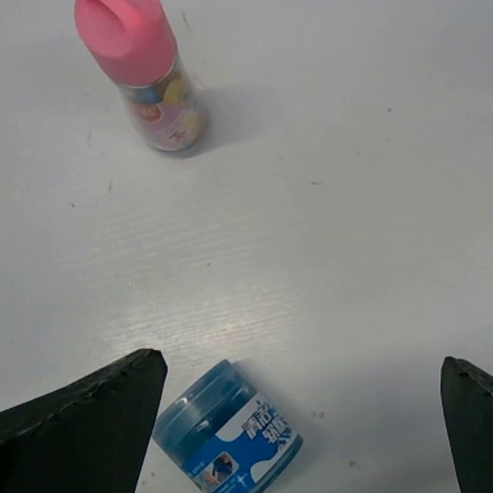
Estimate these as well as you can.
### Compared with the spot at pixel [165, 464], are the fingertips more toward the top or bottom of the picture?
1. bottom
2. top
2

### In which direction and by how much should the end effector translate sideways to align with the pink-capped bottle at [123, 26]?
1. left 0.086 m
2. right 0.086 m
1

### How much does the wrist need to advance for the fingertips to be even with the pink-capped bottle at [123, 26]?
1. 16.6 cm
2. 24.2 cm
1

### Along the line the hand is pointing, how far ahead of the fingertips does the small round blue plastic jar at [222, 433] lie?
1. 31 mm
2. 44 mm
2

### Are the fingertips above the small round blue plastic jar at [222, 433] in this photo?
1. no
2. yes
2

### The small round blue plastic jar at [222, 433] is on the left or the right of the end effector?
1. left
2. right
1

